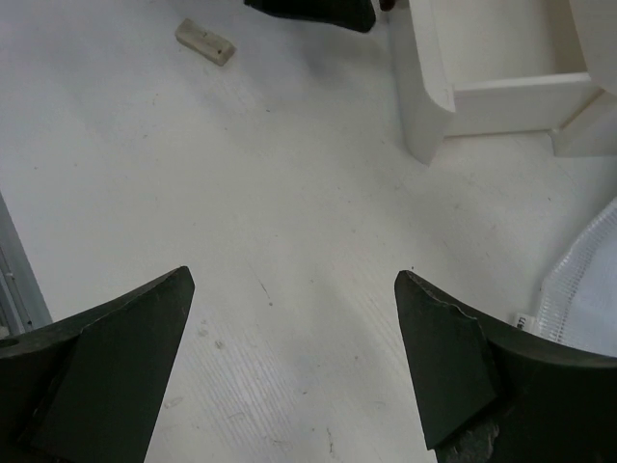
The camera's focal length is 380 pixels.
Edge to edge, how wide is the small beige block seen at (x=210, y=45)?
Just about 2.1 cm.
